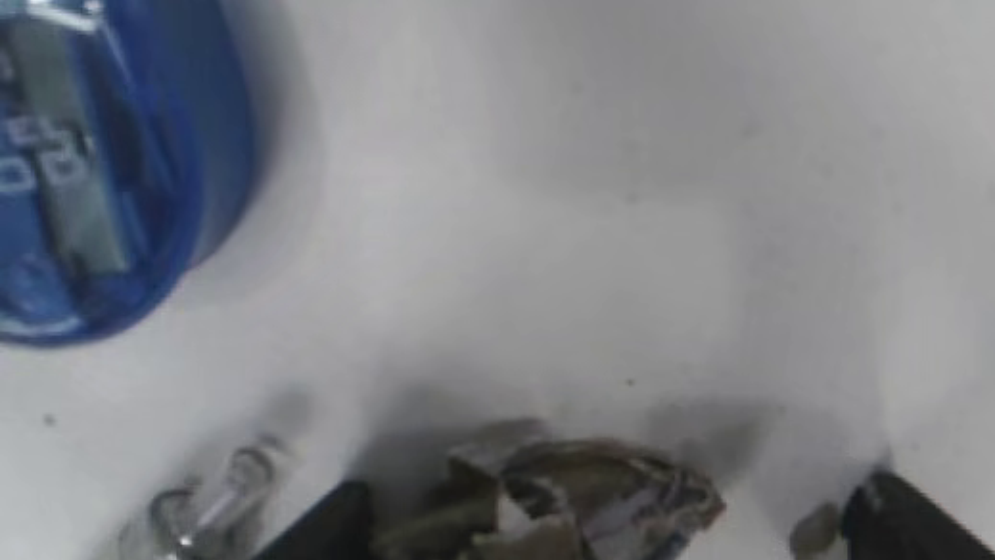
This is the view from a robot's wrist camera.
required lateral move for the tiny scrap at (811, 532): Right
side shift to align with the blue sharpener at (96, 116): Left by 4.3 centimeters
